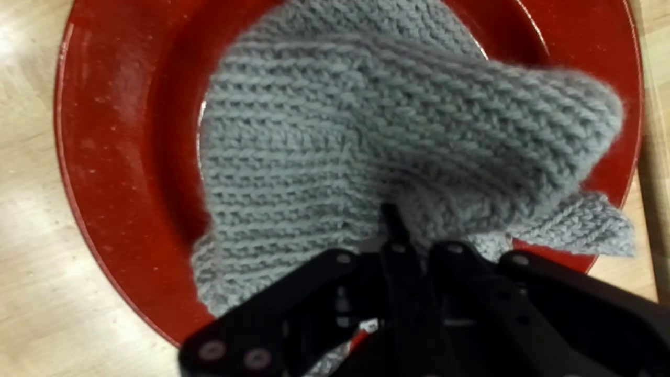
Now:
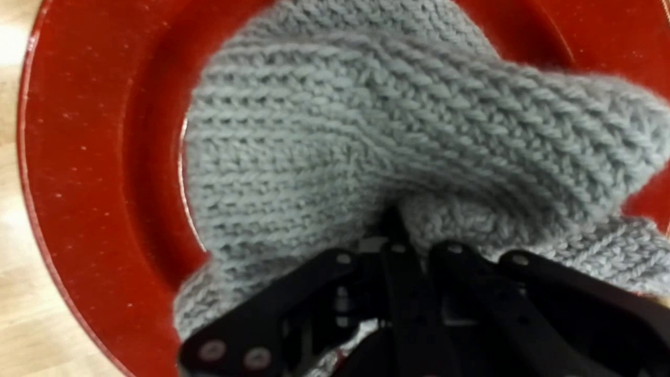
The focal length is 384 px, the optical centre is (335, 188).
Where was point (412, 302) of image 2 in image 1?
on the gripper
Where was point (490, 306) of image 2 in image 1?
on the gripper
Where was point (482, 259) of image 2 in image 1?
on the gripper
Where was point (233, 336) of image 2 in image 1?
on the gripper
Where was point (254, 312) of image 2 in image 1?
on the gripper
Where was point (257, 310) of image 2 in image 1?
on the gripper
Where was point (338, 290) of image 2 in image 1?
on the gripper
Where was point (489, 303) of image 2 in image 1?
on the gripper
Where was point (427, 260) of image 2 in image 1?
on the gripper
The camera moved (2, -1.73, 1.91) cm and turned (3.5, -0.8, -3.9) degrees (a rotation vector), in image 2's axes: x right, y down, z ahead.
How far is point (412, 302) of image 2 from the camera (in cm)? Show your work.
Same point in image 1: it moves with the camera, so can't triangulate
Depth by eye ~ 9.3 cm
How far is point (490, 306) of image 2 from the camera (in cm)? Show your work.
Same point in image 1: it moves with the camera, so can't triangulate
Depth by eye ~ 9.2 cm
